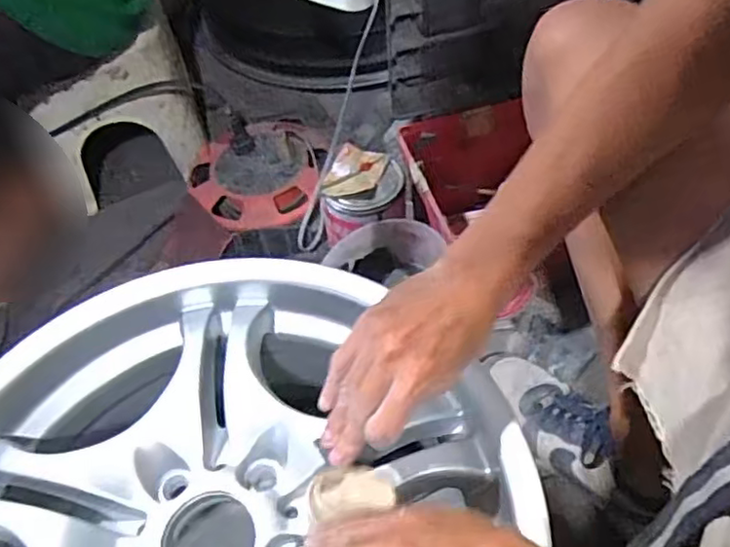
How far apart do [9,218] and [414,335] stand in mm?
681

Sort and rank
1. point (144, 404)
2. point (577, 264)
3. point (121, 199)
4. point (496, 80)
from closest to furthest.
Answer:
point (577, 264) < point (144, 404) < point (496, 80) < point (121, 199)

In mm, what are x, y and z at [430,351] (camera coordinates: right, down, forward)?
(43, 51, 426)

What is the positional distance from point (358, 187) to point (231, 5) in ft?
1.524

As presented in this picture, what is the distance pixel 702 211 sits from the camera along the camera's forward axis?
451 mm

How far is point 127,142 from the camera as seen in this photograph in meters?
0.951

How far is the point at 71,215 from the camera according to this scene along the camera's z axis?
91.7 cm

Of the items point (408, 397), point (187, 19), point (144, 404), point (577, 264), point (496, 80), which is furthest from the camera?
point (187, 19)

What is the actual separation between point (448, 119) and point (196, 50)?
1.693 feet

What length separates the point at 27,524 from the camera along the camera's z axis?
0.467 m

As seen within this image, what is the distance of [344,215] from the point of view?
0.769 metres

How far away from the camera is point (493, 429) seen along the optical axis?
0.484 m

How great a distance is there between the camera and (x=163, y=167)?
97.5 centimetres

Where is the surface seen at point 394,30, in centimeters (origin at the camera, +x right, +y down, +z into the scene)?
(3.2, -26.9, 72.0)

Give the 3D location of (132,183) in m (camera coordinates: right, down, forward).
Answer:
(-0.342, -0.132, 0.955)

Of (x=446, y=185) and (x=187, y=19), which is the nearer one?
(x=446, y=185)

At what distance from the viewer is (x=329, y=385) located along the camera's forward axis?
1.537 feet

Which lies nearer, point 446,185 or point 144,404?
point 144,404

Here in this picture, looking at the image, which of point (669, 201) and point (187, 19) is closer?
point (669, 201)

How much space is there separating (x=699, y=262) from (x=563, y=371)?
0.351 m

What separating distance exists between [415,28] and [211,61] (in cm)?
49.0

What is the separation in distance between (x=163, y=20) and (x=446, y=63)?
0.390m

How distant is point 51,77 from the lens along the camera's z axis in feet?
2.449
